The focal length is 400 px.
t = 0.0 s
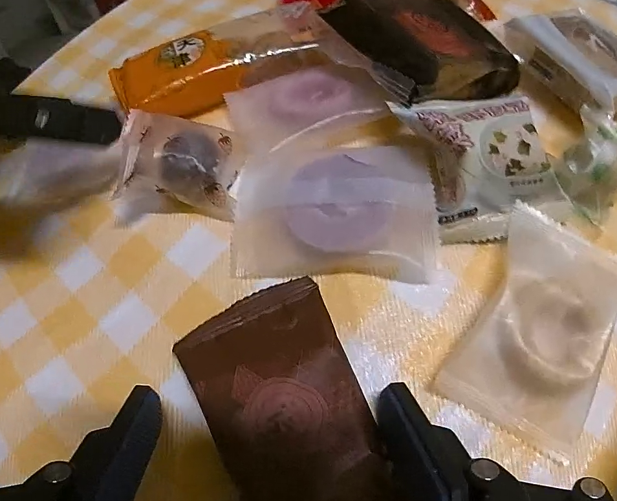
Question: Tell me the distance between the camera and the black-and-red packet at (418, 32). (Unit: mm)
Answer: 154

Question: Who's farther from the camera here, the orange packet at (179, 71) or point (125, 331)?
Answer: orange packet at (179, 71)

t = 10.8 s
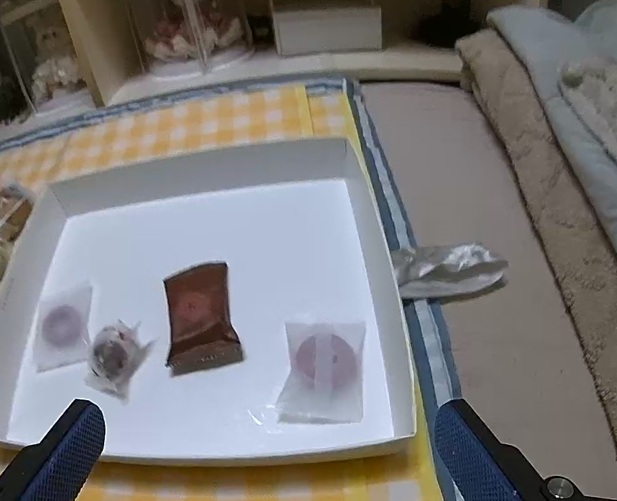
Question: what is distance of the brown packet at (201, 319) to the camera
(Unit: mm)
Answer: 279

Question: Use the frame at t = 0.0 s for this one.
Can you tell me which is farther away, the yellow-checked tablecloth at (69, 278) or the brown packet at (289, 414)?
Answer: yellow-checked tablecloth

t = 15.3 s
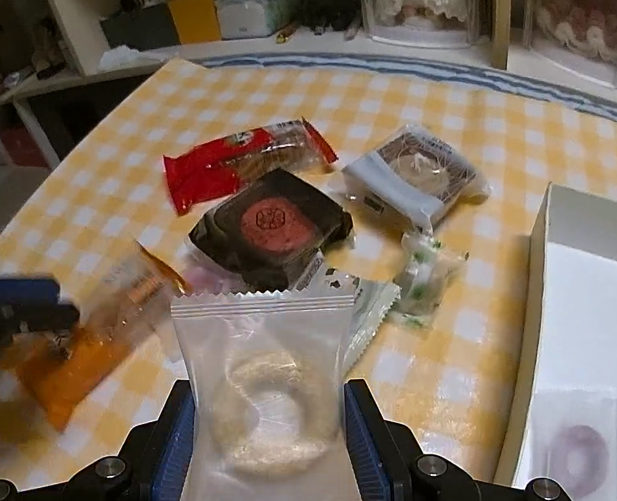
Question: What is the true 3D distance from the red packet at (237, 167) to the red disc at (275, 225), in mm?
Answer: 85

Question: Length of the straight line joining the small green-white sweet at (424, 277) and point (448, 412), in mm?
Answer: 74

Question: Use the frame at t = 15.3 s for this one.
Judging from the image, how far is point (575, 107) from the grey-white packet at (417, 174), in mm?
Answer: 230

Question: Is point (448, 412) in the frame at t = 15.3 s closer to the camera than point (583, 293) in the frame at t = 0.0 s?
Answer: No

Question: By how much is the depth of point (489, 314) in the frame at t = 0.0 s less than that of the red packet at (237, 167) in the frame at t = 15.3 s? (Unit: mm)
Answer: 168

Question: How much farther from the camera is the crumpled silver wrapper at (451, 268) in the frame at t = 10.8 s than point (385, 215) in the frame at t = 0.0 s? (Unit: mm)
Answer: 186

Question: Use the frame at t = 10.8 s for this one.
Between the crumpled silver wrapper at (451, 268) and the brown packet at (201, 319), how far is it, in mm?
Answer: 204

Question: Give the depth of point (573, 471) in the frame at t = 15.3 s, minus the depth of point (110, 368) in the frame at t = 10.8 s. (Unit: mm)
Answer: -98

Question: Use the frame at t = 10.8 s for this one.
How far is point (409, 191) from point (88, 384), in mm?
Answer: 343

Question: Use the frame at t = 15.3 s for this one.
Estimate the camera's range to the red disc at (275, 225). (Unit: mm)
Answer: 231

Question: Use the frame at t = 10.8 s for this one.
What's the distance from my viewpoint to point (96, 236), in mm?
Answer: 354

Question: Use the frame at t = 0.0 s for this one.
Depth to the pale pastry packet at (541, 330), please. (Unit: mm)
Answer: 118

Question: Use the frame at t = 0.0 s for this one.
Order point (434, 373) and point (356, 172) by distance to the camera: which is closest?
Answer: point (434, 373)

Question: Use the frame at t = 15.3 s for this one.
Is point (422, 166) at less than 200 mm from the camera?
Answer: No

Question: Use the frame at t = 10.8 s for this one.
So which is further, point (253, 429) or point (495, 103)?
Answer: point (495, 103)

